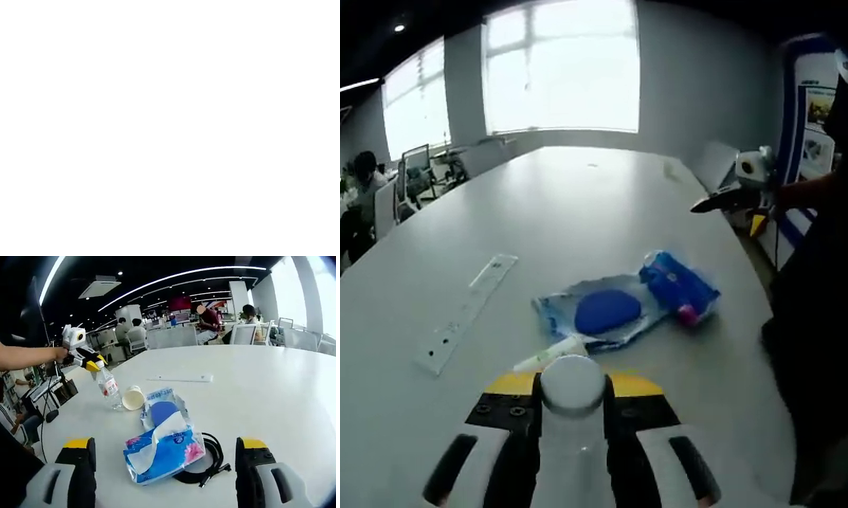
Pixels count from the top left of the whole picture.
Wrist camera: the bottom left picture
Edge to edge, the paper cup located at (131, 397) spans 0.077 m.
Measured from the camera, the farther of the blue tissue pack located at (163, 454) and the paper cup located at (131, 397) is the paper cup.
